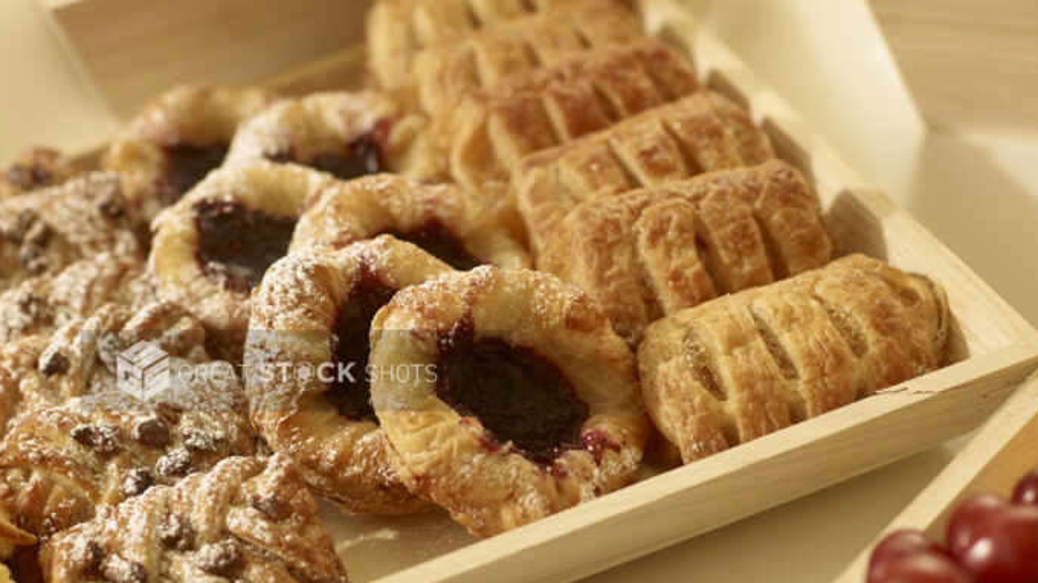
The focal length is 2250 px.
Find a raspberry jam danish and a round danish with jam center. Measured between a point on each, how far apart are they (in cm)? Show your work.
Raspberry jam danish: at (504, 397), depth ≈ 57.1 cm
Round danish with jam center: at (328, 368), depth ≈ 56.7 cm
Offset across the image ≈ 4.5 cm
Depth offset = 57.1 - 56.7 = 0.4 cm
Distance = √(offset across the image² + depth offset²) = √(4.5² + 0.4²) = 4.5 cm
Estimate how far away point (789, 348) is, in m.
0.551
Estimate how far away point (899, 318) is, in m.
0.557
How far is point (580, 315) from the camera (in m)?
0.559
